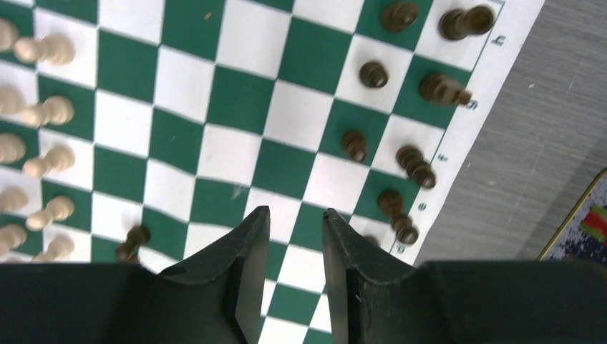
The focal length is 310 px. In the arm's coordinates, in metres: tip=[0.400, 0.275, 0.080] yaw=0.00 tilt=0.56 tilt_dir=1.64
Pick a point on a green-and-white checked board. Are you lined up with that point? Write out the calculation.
Green-and-white checked board: pixel (220, 97)
Where the gripper would land: (298, 173)
Gap right in the image ≈ -0.049 m
Gap up in the image ≈ 0.050 m
Image right, in the arm's axes = (cos(yaw), sin(yaw)) = (cos(0.00), sin(0.00)) = (1.000, 0.000)
Image up, in the arm's axes = (-sin(yaw), cos(yaw)) = (0.000, 1.000)
Move = gap right * image right + gap up * image up = -0.049 * (1.000, 0.000) + 0.050 * (0.000, 1.000) = (-0.049, 0.050) m
Target = tip + move = (0.400, 0.275) + (-0.049, 0.050) = (0.351, 0.325) m
Length of the move = sqrt((-0.049)^2 + 0.050^2) = 0.070 m
Lined up (within 0.02 m)? 0.070 >= 0.02, so no
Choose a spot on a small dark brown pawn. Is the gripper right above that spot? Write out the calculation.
Small dark brown pawn: pixel (399, 16)
Where the gripper would land: (298, 173)
Gap right in the image ≈ 0.051 m
Gap up in the image ≈ 0.092 m
Image right, in the arm's axes = (cos(yaw), sin(yaw)) = (cos(0.00), sin(0.00)) = (1.000, 0.000)
Image up, in the arm's axes = (-sin(yaw), cos(yaw)) = (0.000, 1.000)
Move = gap right * image right + gap up * image up = 0.051 * (1.000, 0.000) + 0.092 * (0.000, 1.000) = (0.051, 0.092) m
Target = tip + move = (0.400, 0.275) + (0.051, 0.092) = (0.451, 0.367) m
Length of the move = sqrt(0.051^2 + 0.092^2) = 0.105 m
Lined up (within 0.02 m)? 0.105 >= 0.02, so no
